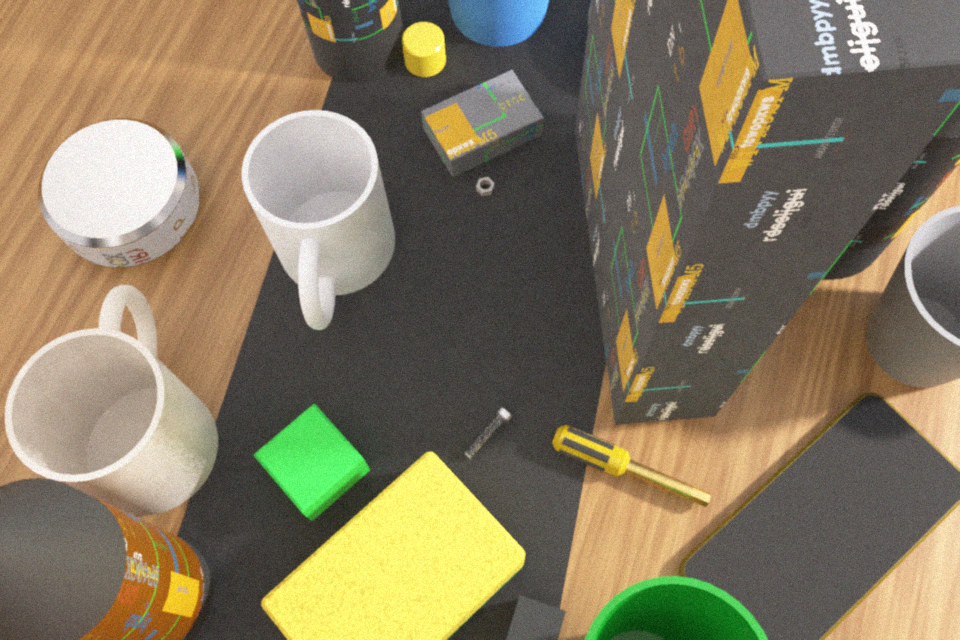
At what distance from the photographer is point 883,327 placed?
1.617 ft

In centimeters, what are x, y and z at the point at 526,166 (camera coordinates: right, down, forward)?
(2.8, -9.4, 57.2)

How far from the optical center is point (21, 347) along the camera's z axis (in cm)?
53.6

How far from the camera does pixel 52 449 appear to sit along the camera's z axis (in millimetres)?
465

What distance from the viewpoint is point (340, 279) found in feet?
1.721

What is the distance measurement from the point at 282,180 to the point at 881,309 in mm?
332

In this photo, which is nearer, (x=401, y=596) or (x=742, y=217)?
(x=742, y=217)

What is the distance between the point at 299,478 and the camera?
0.475 m

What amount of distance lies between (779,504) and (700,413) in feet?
0.200

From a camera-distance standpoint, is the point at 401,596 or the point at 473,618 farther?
the point at 473,618

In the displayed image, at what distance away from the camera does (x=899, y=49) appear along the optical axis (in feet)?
0.732

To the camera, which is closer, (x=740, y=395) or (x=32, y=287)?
(x=740, y=395)

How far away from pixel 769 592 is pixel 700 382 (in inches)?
4.56

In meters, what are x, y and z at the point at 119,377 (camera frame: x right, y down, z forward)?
(-0.191, 0.030, 0.498)

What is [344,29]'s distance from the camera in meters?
0.549

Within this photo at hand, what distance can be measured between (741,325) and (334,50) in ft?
1.042

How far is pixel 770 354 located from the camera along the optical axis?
52.5 centimetres
